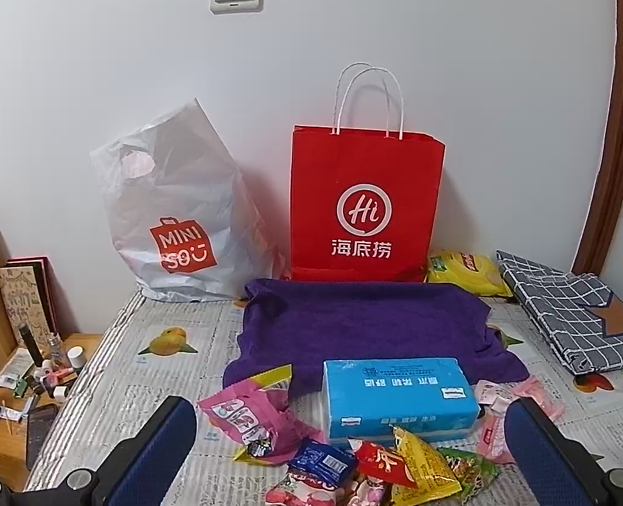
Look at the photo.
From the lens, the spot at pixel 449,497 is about 11 in away.
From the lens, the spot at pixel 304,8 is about 21 in away.
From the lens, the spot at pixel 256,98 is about 24 in away.
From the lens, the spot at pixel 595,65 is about 22 in away.
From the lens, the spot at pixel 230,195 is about 21 in away.
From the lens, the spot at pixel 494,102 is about 24 in away.
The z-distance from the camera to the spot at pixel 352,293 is 24 in.
